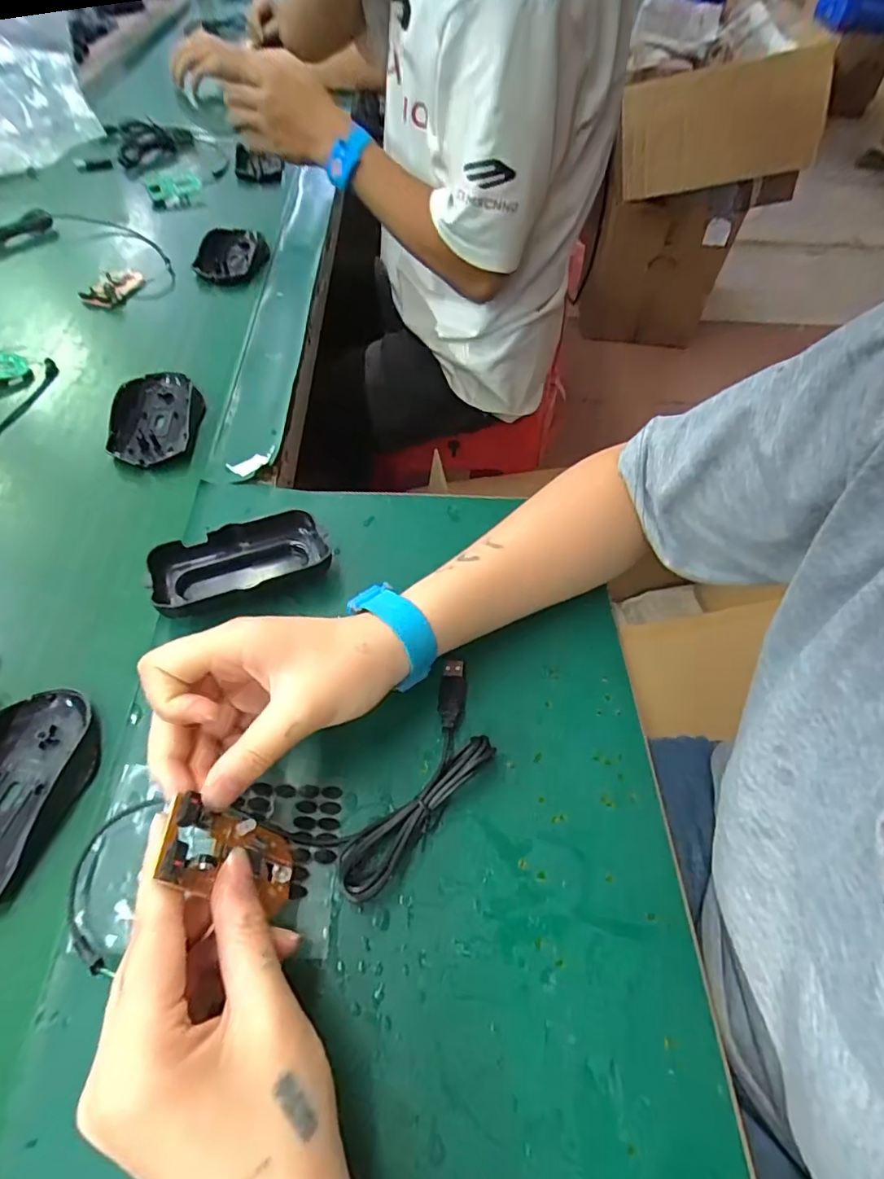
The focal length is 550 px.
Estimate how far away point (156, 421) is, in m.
0.449
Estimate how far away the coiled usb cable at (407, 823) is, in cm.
29.6
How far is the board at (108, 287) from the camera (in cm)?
57.6
